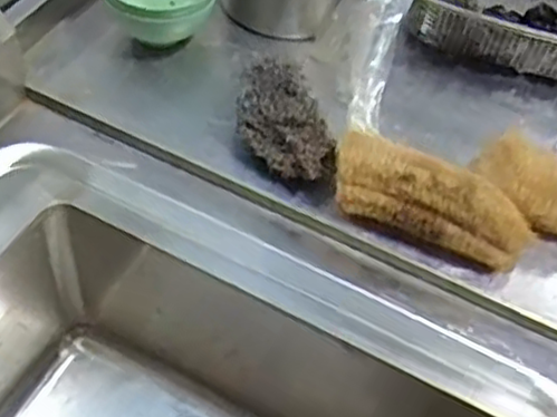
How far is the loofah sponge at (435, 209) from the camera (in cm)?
61.0
